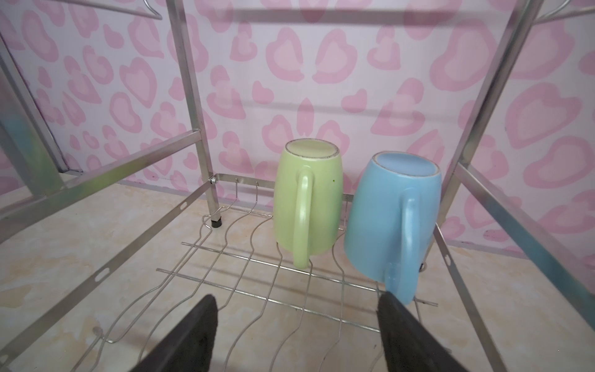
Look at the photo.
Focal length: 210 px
<question>Sliding the camera sideways to centre the dish rack at x=527, y=233, which way should it move, left or right?
a. right b. left</question>
<answer>a</answer>
<question>If the blue mug at x=393, y=214 swapped spots with whatever lies at the centre of the frame, would the blue mug at x=393, y=214 head right or left?
a. right b. left</question>
<answer>b</answer>
